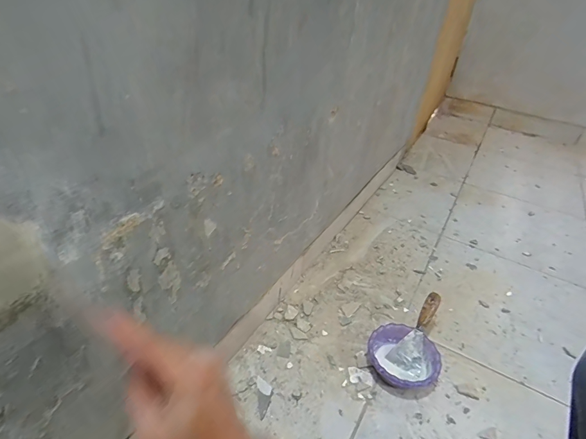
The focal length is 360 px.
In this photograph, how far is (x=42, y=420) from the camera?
354 mm

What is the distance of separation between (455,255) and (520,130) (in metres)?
1.23

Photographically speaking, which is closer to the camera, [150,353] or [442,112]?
[150,353]

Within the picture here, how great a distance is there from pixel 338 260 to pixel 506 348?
0.41m

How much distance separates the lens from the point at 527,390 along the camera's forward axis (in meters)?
0.68

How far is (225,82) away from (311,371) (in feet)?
1.76

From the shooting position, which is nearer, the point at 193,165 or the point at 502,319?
the point at 193,165

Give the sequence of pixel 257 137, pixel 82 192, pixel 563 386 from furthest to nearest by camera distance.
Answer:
pixel 563 386 > pixel 257 137 > pixel 82 192

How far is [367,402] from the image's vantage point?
0.64 m

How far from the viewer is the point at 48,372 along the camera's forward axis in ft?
1.11

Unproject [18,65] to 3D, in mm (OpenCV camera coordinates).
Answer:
(-175, -98, 230)

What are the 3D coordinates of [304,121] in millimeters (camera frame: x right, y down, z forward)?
(18, -161, 595)

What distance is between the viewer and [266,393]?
0.64 m

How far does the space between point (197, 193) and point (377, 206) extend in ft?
2.80

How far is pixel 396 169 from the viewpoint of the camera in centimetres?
142.0

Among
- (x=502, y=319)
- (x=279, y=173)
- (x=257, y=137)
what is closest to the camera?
(x=257, y=137)

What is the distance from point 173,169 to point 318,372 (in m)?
0.49

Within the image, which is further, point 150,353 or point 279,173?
point 279,173

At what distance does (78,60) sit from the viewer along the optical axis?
0.26 metres

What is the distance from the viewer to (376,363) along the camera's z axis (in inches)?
25.59

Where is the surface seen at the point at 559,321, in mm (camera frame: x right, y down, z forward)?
(611, 235, 830)

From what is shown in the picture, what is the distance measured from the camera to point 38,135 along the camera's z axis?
0.26 metres

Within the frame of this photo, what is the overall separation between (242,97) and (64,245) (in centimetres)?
24.8
